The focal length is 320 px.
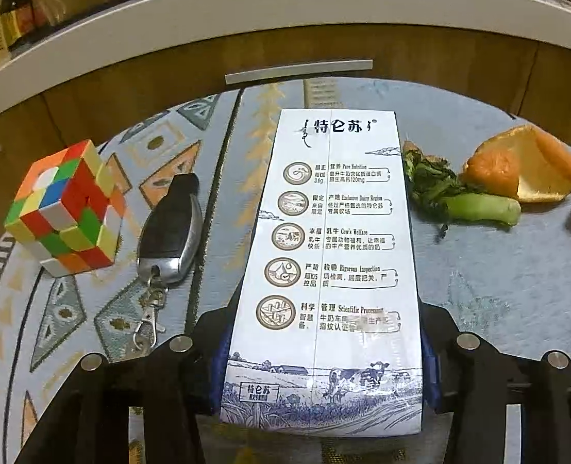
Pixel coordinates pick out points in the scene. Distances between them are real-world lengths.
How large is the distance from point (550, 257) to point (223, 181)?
0.656 ft

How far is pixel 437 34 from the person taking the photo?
0.805ft

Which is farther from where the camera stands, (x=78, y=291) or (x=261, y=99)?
(x=261, y=99)

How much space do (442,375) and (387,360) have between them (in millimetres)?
16

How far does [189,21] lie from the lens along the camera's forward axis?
222 millimetres

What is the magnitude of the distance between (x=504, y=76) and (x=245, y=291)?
1.263 ft

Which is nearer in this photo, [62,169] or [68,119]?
[62,169]

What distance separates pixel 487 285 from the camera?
0.13 m

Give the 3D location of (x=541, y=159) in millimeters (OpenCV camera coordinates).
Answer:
(148, -40, 137)

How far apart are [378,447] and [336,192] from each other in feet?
0.33

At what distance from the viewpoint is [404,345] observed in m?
0.08

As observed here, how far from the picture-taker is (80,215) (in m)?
0.14

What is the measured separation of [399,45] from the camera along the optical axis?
0.26 m

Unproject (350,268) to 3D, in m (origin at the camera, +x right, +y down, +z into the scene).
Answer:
(0.020, 0.012, 0.096)

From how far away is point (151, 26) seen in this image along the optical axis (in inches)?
8.63

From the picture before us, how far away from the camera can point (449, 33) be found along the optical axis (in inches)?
9.58

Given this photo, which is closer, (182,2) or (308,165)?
(308,165)

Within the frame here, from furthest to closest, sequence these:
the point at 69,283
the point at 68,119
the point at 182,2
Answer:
the point at 68,119, the point at 182,2, the point at 69,283

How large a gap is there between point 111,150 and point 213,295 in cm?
18.6

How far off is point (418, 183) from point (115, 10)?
0.29 m

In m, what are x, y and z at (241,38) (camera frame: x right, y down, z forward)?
(-0.045, -0.173, 0.247)

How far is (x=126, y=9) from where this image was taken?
0.20m

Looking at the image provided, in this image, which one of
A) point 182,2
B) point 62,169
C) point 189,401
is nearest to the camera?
point 189,401
